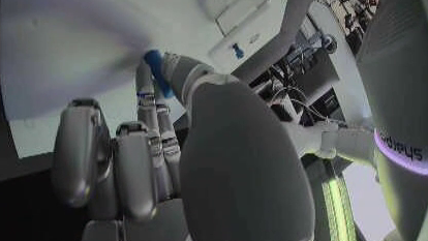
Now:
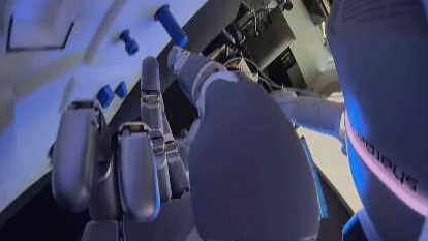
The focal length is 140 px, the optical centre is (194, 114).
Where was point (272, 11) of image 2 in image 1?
[318, 51]
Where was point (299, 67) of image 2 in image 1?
[342, 112]
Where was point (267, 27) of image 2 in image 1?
[312, 66]
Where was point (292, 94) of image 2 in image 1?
[334, 125]
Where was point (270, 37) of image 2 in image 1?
[315, 77]
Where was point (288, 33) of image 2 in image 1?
[333, 74]
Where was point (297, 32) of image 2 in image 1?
[341, 74]
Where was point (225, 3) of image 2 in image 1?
[284, 40]
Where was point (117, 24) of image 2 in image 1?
[235, 37]
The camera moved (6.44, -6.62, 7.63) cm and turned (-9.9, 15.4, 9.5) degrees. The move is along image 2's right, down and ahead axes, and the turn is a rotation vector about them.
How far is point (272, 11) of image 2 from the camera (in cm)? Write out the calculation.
Match in image 1: (318, 51)
Lens distortion: too large to triangulate
Depth: about 114.3 cm
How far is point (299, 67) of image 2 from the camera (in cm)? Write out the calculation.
Match in image 1: (342, 112)
Lens distortion: too large to triangulate
Depth: about 248.6 cm
